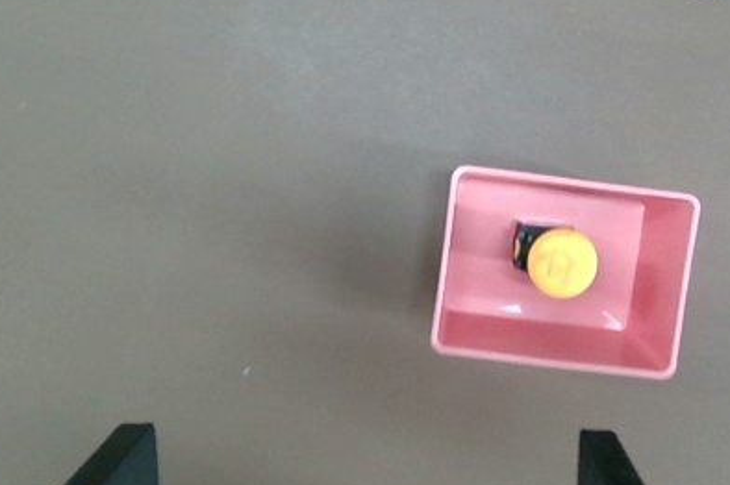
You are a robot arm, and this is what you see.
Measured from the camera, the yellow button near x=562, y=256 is 396 millimeters away.
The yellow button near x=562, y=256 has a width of 38 millimeters.
